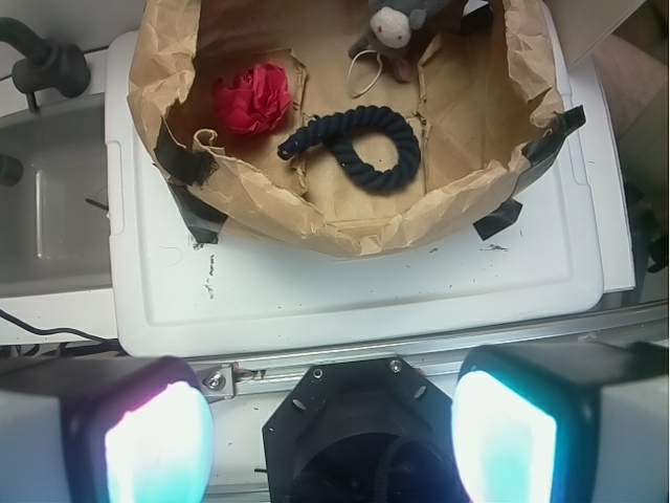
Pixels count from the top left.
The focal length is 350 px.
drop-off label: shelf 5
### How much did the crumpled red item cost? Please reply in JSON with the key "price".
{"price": "can't tell from the photo"}

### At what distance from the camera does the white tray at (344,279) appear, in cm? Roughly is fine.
The distance between the lens and the white tray at (344,279) is 28 centimeters.

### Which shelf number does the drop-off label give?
Shelf 5

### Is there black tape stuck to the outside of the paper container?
Yes, pieces of black tape are stuck to its outside.

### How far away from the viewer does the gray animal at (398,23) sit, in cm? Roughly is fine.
The distance between the lens and the gray animal at (398,23) is 24 centimeters.

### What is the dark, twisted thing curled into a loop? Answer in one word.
Rope

